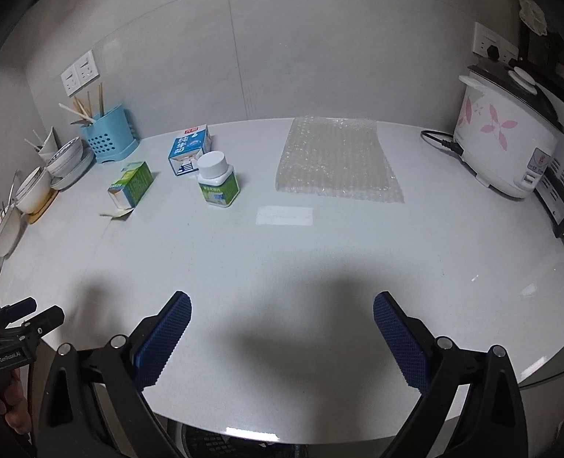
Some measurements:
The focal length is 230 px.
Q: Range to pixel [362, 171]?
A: about 33.1cm
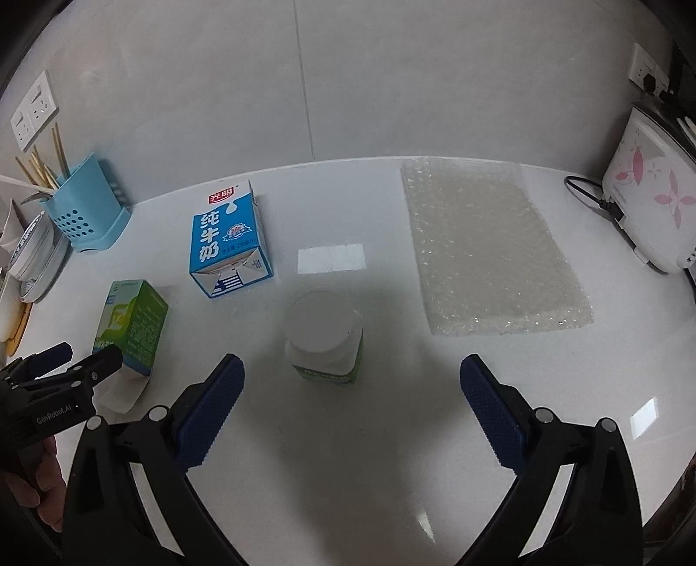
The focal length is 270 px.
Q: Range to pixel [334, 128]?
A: about 29.5cm
